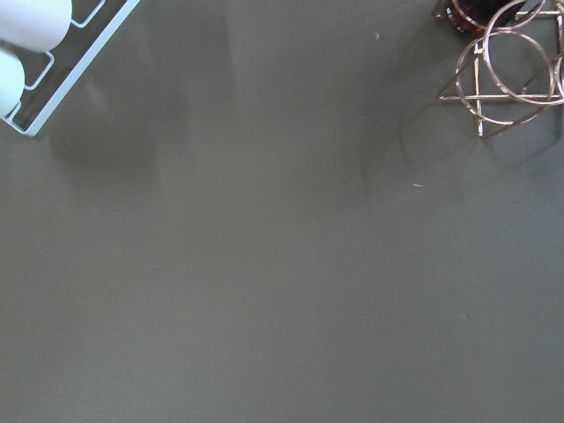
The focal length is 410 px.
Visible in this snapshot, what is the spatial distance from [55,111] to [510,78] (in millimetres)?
484

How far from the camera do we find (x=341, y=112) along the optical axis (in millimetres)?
429

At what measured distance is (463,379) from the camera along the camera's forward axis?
413mm

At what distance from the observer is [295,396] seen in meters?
0.419

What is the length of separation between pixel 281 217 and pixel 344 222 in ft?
0.214

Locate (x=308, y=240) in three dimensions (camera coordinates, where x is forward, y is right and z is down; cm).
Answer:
(42.5, 2.7, 2.7)

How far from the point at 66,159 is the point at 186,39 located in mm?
183

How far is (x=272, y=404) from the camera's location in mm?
420

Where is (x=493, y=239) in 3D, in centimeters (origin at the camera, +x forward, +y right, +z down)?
(41.7, 21.4, 2.6)

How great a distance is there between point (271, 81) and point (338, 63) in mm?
73

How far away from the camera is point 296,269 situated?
1.393 ft

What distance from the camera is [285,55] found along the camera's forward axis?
435 mm

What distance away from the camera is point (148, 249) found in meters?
0.433

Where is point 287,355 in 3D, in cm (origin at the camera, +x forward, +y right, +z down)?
(42.1, 0.5, 14.6)

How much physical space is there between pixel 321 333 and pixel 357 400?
76 millimetres

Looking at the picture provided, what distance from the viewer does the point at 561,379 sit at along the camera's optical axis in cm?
40.8

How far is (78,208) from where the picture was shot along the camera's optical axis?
1.437ft

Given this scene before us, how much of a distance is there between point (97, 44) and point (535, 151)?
1.557ft
